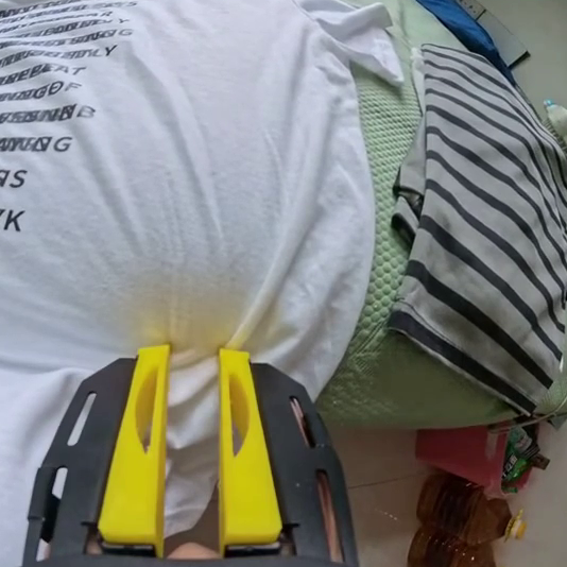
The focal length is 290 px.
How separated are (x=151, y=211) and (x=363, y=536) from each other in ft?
2.94

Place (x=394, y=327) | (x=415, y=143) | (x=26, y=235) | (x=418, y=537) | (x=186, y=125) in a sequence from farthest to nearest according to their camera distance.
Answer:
1. (x=418, y=537)
2. (x=415, y=143)
3. (x=394, y=327)
4. (x=186, y=125)
5. (x=26, y=235)

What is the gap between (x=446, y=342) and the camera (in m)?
0.20

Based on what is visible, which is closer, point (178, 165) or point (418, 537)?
point (178, 165)

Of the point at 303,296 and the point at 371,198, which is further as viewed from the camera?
the point at 371,198

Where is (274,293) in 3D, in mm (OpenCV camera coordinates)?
(-4, 4, 138)

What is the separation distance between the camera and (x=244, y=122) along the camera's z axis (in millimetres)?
146

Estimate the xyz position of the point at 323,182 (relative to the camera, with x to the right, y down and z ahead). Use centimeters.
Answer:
(2.4, -5.6, 16.6)

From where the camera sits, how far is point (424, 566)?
1.989ft

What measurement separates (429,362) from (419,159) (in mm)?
148

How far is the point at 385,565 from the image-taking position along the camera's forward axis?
0.61 meters

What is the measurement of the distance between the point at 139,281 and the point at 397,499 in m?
0.91

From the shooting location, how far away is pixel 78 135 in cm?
12.2

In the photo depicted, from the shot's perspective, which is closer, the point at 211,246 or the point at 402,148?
the point at 211,246

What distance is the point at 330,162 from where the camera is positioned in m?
0.17

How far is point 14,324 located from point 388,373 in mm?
220

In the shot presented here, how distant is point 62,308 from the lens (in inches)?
4.13

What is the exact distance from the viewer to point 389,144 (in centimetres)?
22.7

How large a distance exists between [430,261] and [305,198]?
9.7 centimetres

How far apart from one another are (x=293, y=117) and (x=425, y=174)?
0.11 m

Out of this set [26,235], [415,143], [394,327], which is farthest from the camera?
[415,143]

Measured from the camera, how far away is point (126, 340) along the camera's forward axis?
0.11 metres

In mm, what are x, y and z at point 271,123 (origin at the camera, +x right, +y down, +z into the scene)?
(-2, -86, 154)
